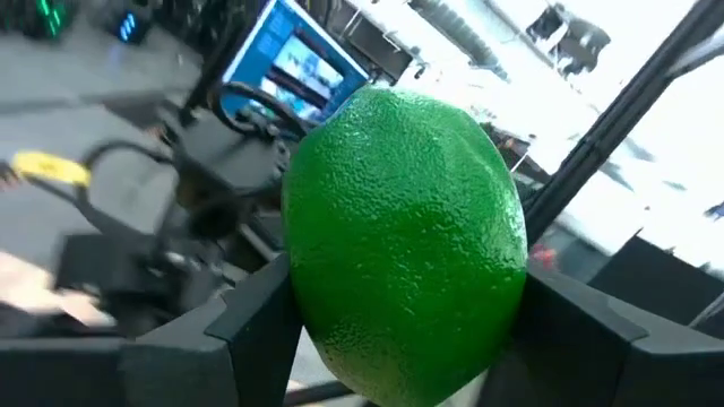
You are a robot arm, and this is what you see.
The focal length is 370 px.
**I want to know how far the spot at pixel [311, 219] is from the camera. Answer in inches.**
3.1 inches

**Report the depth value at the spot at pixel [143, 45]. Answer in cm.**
510.5 centimetres

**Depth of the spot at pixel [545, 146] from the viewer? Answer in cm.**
380.8 centimetres

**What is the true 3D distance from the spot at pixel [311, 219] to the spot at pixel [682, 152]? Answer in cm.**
441.8 centimetres

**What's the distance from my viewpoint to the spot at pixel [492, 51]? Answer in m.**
3.629 metres

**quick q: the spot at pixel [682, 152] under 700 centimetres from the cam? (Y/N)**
Y

